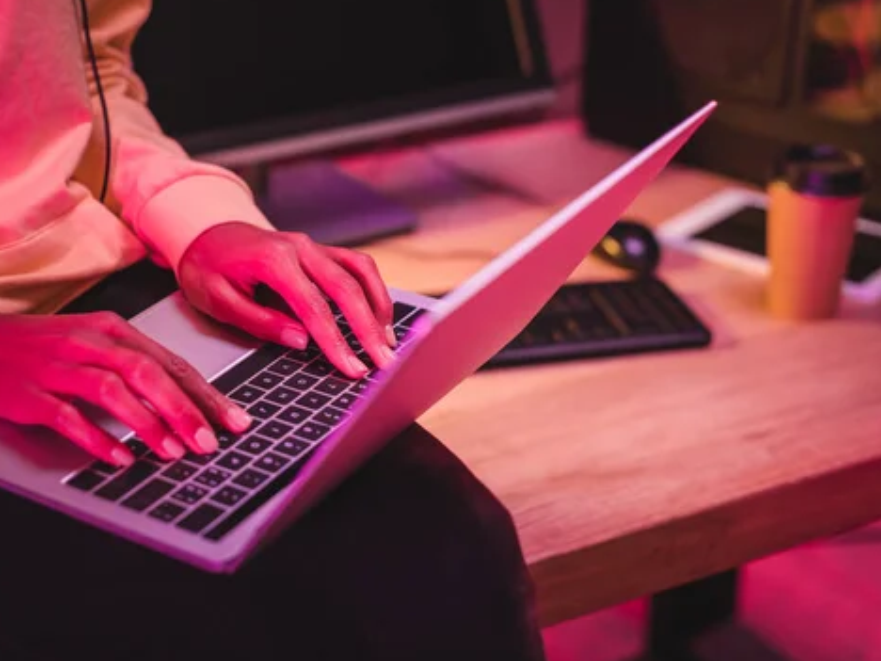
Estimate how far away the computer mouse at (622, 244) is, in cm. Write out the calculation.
Opposite edges: (601, 240), (658, 266)
Physical size ≈ 5.8 cm
Size in pixels = √((658 − 601)² + (266 − 240)²) = 63 px
Focal length ≈ 1160 px
Distance from the camera = focal length × physical size ÷ size in pixels = 1160 × 5.8 ÷ 63 = 106.8 cm
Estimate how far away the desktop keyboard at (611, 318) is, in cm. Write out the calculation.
Opposite edges: (483, 366), (709, 343)
Physical size ≈ 18.5 cm
Size in pixels = √((709 − 483)² + (366 − 343)²) = 227 px
Distance from the camera = focal length × physical size ÷ size in pixels = 1160 × 18.5 ÷ 227 = 94.5 cm
